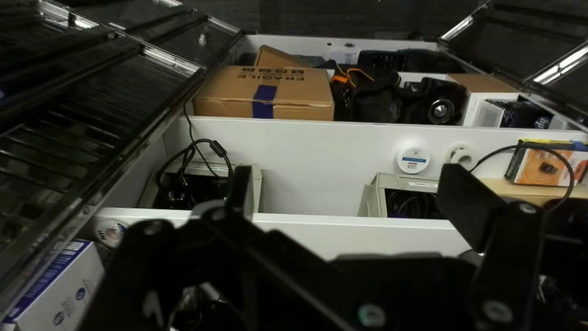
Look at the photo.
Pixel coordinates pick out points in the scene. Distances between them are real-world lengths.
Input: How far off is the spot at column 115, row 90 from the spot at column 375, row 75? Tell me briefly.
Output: Around 63.7 cm, point to point.
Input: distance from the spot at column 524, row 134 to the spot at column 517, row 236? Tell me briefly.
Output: approx 71.5 cm
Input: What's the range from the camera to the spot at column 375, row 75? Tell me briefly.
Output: Depth: 92.2 cm.
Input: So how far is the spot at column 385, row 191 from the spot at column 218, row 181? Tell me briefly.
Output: Just about 34.4 cm.
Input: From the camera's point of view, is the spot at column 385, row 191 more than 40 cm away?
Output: yes
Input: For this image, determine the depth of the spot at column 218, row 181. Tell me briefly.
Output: Looks like 70.3 cm.
